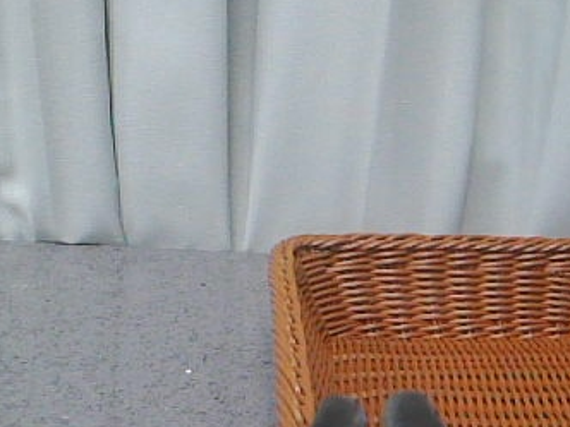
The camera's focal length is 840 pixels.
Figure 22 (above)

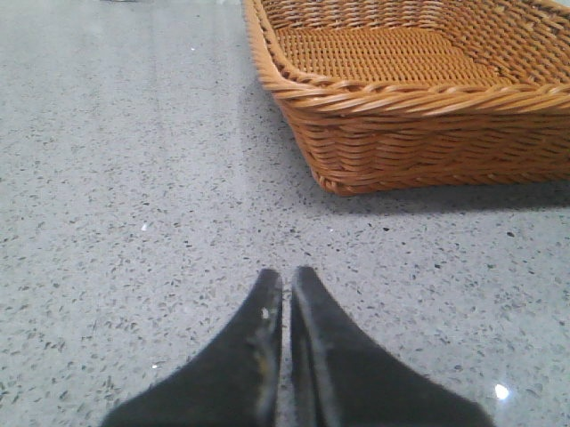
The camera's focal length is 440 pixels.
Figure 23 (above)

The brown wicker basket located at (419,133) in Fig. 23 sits 0.189 metres from the camera.
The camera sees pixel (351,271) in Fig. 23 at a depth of 0.186 metres.
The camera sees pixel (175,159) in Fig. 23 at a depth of 0.256 metres.
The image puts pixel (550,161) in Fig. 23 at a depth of 0.226 metres.
